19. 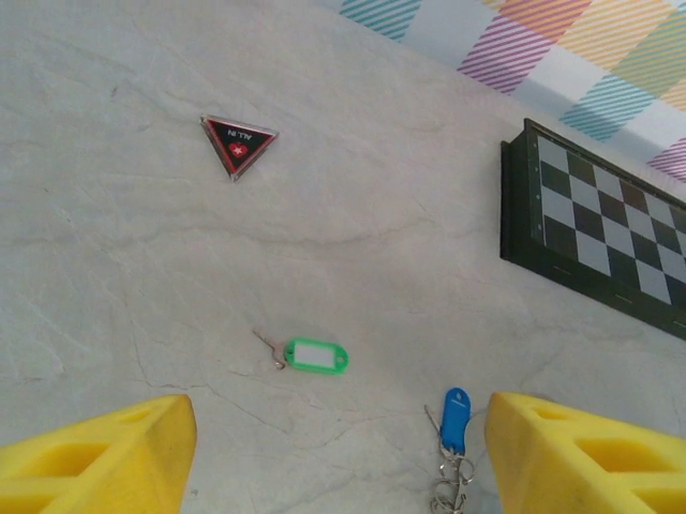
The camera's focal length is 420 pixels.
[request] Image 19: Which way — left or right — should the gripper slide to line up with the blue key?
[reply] right
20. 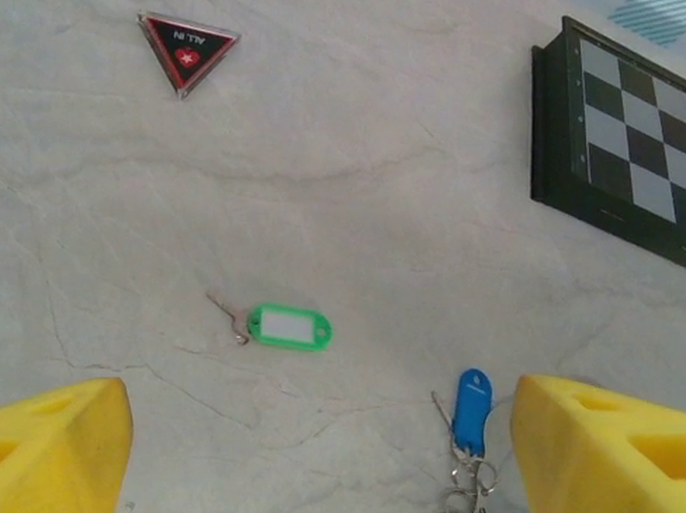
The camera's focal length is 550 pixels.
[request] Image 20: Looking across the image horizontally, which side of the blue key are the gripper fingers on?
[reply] left
